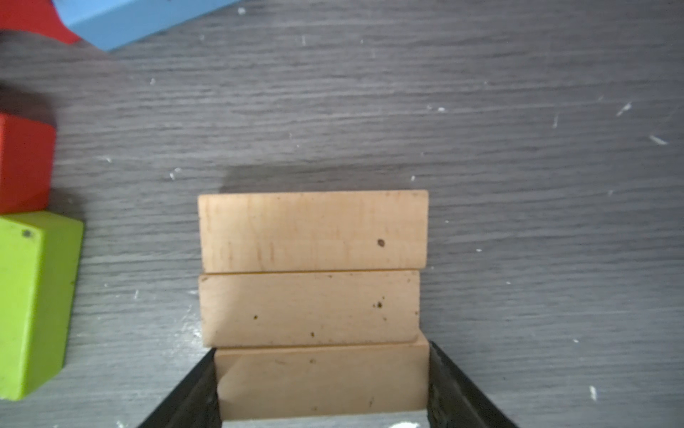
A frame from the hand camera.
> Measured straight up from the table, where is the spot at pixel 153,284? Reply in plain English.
Measured up from the table, the spot at pixel 153,284 is at 0.000 m.
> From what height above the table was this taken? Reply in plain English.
The lens's height over the table is 0.090 m.
